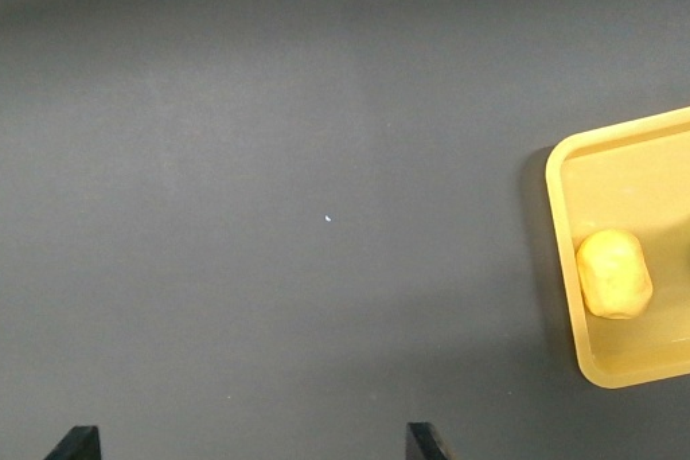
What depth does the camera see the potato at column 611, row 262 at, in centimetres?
About 48.6 centimetres
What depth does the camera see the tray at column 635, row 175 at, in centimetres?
About 52.7 centimetres
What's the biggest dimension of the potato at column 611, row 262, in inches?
About 3.4 inches
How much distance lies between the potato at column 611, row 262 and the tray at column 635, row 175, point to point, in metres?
About 0.110 metres
